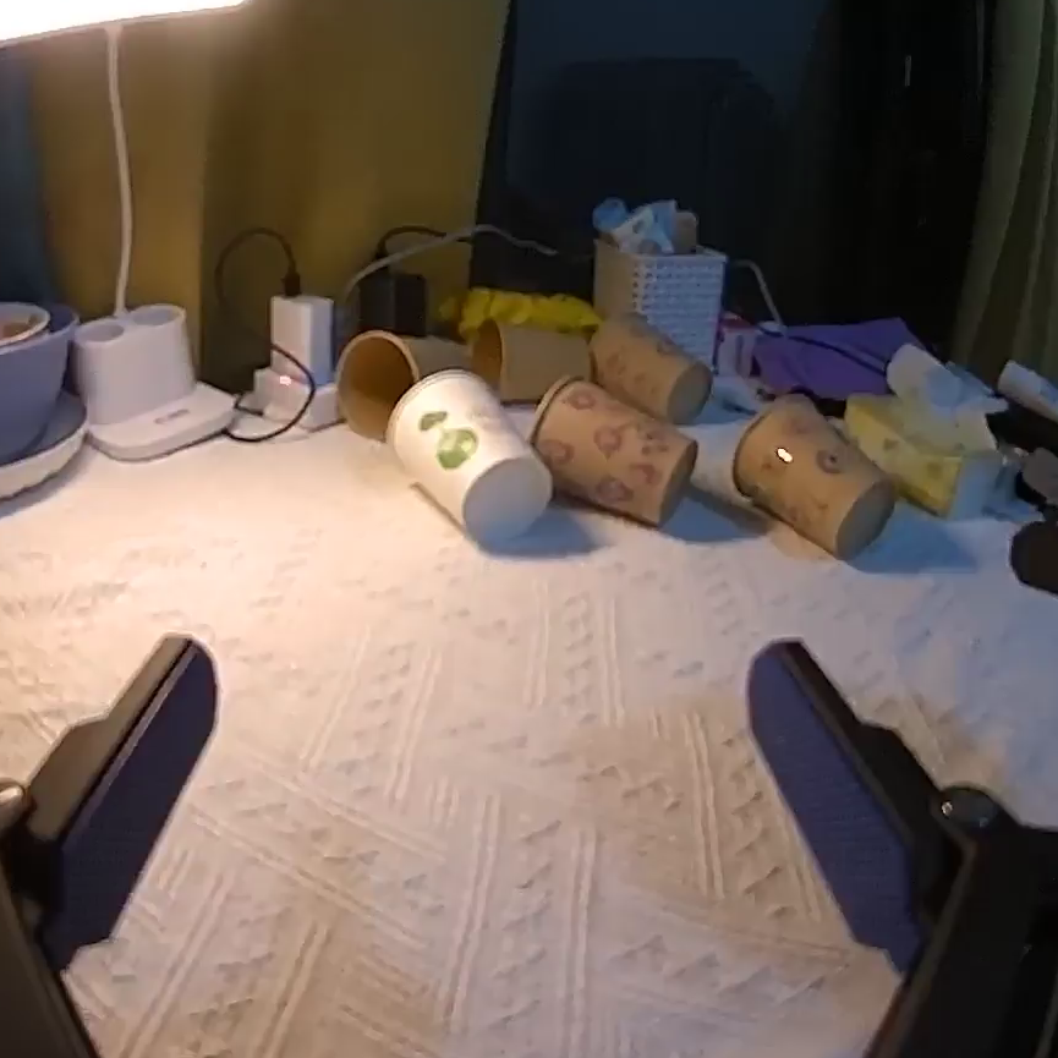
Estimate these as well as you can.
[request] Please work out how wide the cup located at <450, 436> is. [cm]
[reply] Around 5.7 centimeters, I'd say.
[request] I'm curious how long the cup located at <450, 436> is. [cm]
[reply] Roughly 10.4 centimeters at its longest.
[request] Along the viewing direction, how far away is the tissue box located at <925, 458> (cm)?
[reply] Somewhere near 43.7 centimeters.
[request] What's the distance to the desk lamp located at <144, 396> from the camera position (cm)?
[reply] About 48.8 centimeters from the camera.
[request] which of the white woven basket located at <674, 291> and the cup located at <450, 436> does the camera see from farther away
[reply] The farther one is the white woven basket.
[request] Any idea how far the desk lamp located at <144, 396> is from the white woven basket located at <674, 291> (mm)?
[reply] Somewhere around 447 millimeters.
